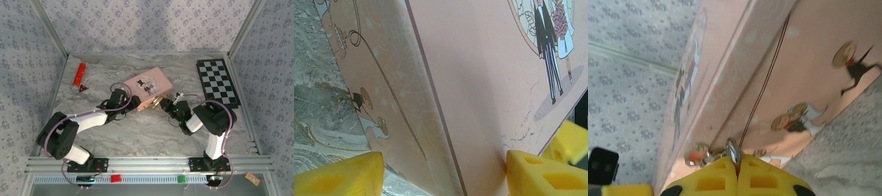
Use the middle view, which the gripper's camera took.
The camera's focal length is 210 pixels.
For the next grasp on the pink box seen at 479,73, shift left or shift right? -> right
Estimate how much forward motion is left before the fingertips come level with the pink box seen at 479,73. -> about 11 millimetres
